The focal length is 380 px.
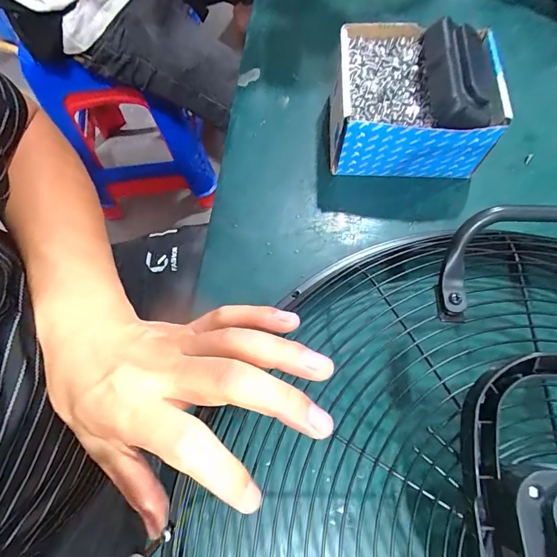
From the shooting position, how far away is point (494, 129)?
0.948 feet

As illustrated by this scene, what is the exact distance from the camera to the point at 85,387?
20.0cm

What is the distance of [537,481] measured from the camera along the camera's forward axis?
176 mm

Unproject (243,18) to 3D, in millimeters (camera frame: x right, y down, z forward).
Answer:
(-89, -653, 948)

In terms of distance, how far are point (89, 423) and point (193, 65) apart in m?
0.608

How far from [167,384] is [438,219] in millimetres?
273

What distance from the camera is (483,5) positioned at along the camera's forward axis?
420mm

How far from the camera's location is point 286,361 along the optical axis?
184 mm

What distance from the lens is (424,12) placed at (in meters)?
0.421

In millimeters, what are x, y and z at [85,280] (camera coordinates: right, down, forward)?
(-135, 2, 264)

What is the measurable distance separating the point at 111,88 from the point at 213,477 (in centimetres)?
87.6

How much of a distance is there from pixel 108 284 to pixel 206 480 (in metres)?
0.159

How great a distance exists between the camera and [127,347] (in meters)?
0.216

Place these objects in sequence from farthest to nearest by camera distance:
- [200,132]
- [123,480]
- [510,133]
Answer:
[200,132]
[510,133]
[123,480]

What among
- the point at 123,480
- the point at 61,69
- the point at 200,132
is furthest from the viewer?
the point at 200,132

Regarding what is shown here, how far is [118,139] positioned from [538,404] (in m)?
1.401

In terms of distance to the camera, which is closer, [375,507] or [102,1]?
[375,507]

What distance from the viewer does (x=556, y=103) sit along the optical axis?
37.5 cm

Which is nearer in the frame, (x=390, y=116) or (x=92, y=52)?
(x=390, y=116)

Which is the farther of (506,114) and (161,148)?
(161,148)

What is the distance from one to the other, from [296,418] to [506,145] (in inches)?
13.01

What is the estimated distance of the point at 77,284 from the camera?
25.8 cm

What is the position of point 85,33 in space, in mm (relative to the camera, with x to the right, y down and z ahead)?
(-322, -410, 631)
